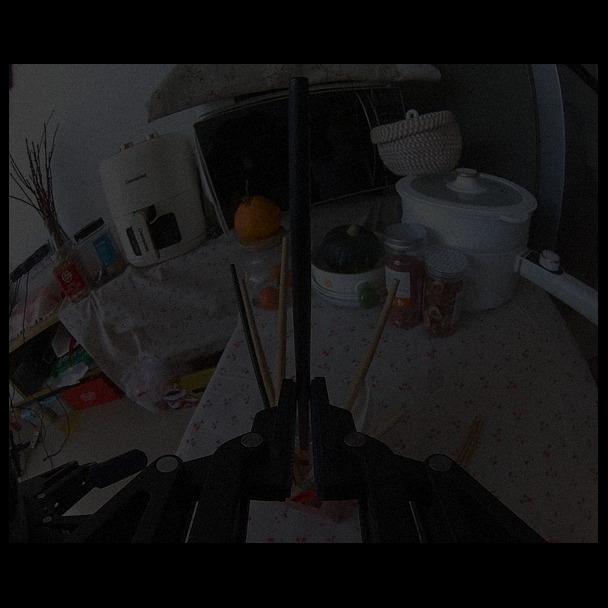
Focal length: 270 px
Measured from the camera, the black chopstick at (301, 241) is 69 millimetres away.
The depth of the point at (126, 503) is 39 millimetres.
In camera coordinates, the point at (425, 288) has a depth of 350 millimetres.
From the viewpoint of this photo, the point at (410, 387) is 325 millimetres away.
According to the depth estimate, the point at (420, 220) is 351 millimetres from the camera.
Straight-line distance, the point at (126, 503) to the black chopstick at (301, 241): 76 millimetres.
